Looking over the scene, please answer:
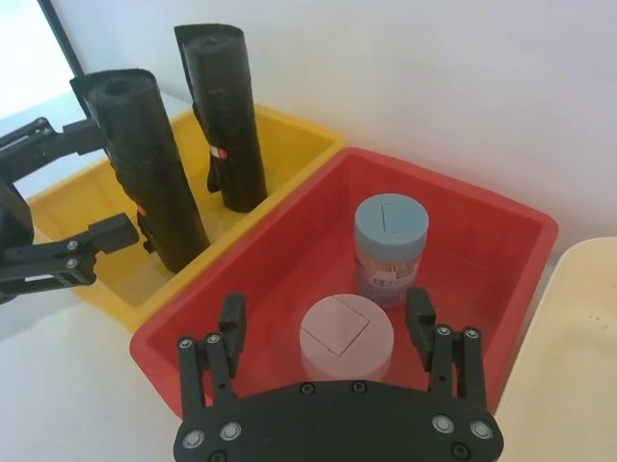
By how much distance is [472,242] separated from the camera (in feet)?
1.012

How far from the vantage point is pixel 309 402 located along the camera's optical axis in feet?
0.362

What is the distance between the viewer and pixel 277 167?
42.1 centimetres

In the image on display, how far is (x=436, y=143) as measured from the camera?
0.350m

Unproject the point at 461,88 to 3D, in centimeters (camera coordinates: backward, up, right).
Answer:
(-30.7, 11.7, 12.3)

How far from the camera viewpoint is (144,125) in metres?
0.234

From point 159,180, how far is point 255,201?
0.128 metres

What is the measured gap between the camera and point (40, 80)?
802 mm

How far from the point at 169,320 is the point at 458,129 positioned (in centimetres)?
27.6

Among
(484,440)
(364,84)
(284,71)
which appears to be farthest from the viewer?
(284,71)

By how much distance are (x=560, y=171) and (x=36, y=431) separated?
427 mm

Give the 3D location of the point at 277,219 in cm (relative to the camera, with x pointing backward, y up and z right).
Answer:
(-28.1, 0.8, -2.5)

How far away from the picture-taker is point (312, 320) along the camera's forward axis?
0.663 feet

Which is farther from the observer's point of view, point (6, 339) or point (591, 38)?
point (6, 339)

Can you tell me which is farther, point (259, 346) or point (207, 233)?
point (207, 233)

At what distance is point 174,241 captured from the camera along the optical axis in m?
0.305

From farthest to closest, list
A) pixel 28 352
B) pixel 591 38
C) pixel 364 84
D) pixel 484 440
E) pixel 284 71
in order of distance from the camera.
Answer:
pixel 284 71
pixel 364 84
pixel 28 352
pixel 591 38
pixel 484 440

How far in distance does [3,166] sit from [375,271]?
0.224 metres

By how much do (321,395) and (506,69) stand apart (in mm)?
274

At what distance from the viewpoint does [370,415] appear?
0.348 ft

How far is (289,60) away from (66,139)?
0.263 metres

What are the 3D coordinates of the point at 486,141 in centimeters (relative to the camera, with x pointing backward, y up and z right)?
(-31.8, 7.6, 14.8)
